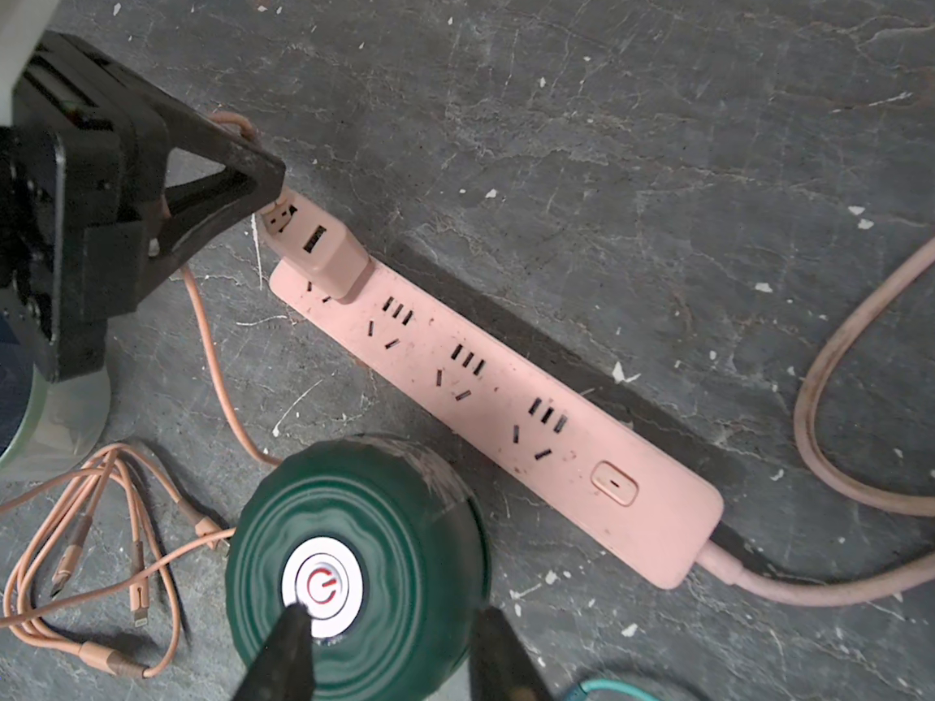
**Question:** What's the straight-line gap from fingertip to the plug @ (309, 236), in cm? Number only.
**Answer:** 17.1

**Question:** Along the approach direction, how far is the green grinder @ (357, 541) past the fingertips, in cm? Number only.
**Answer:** 5.5

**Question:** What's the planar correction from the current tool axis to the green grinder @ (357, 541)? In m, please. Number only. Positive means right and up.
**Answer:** -0.013, -0.041

